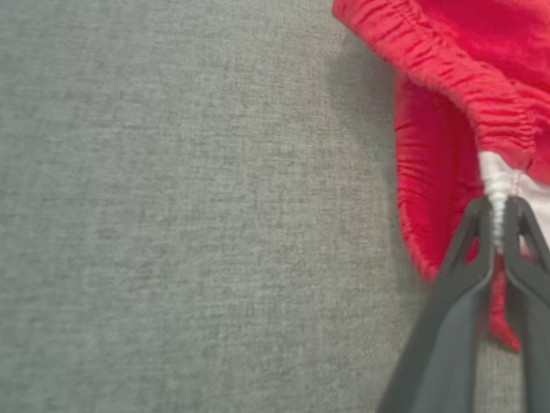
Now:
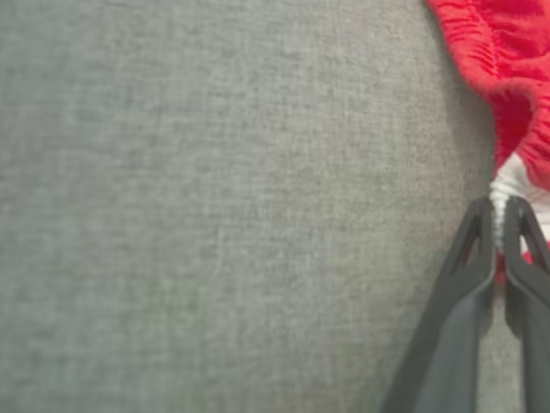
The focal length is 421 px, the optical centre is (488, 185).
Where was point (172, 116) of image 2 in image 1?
[179, 225]
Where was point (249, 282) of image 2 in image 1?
[246, 377]
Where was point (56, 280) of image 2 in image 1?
[79, 388]
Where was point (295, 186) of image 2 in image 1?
[289, 279]
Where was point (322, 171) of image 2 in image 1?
[315, 262]
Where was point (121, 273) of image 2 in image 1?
[133, 377]
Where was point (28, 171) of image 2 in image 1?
[57, 290]
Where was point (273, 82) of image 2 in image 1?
[270, 181]
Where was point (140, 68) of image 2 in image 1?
[152, 183]
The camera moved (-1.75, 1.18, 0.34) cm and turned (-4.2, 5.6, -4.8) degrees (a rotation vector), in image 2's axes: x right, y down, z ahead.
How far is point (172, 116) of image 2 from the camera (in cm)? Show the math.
In image 1: (179, 225)
Lens distortion: too large to triangulate
Depth by eye ~ 9.6 cm
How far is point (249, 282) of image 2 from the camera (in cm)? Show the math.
In image 1: (246, 377)
Lens distortion: too large to triangulate
Depth by eye ~ 8.8 cm
